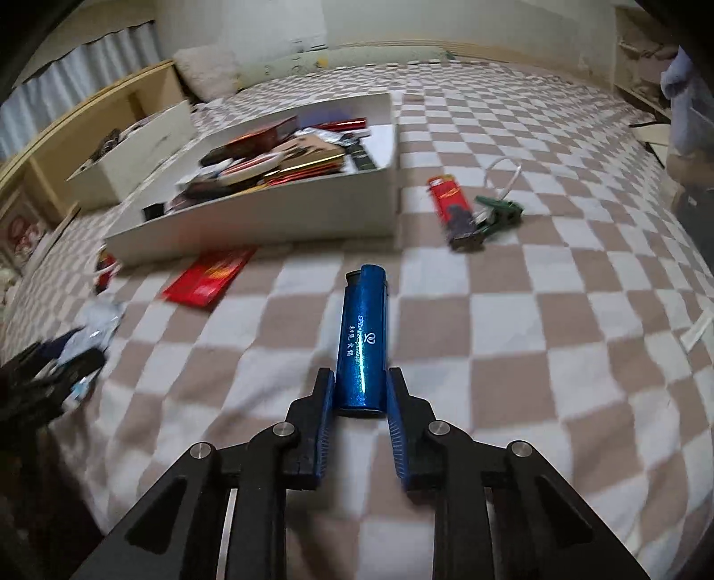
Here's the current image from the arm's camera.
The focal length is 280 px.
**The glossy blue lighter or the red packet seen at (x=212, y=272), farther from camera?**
the red packet

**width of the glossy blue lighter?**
21 mm

